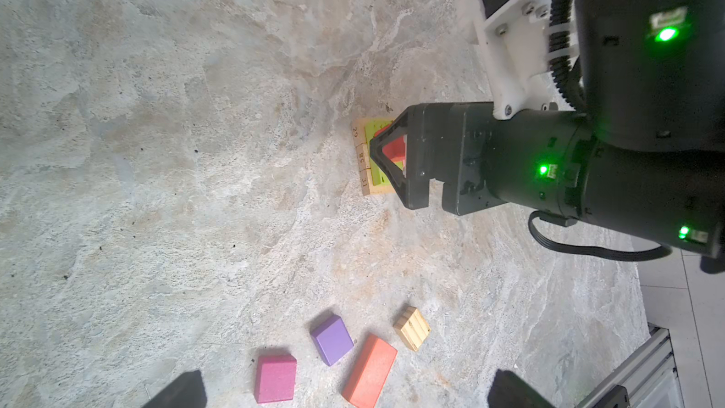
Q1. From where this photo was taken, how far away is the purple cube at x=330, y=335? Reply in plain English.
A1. 279 mm from the camera.

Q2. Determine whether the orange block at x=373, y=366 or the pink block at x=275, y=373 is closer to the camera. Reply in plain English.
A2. Closer: the pink block

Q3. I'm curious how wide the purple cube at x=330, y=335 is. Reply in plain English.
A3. Looks like 30 mm.

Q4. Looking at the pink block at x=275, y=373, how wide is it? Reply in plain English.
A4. It measures about 31 mm.

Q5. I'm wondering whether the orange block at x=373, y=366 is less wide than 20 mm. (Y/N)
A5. N

